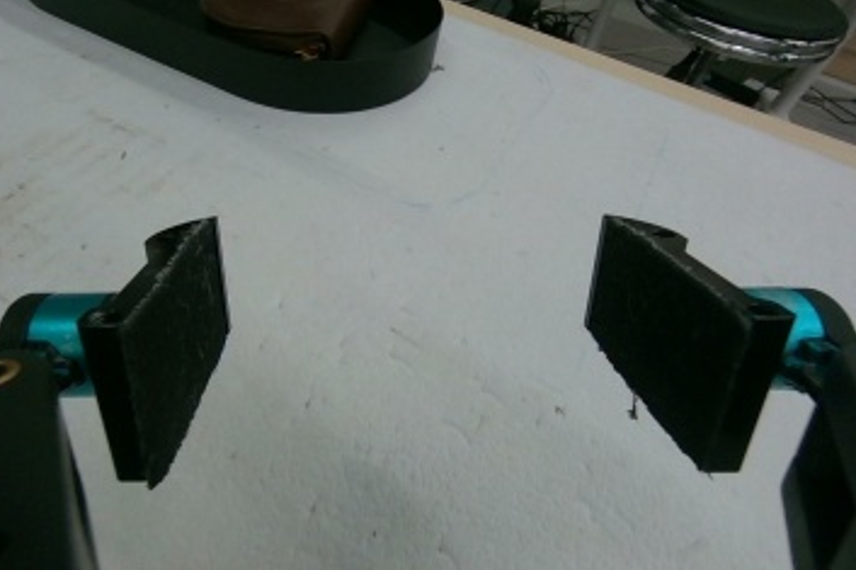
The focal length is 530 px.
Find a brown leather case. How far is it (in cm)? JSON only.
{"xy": [297, 20], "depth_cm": 30.7}
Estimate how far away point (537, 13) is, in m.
1.796
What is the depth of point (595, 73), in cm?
34.5
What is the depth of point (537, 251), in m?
0.230
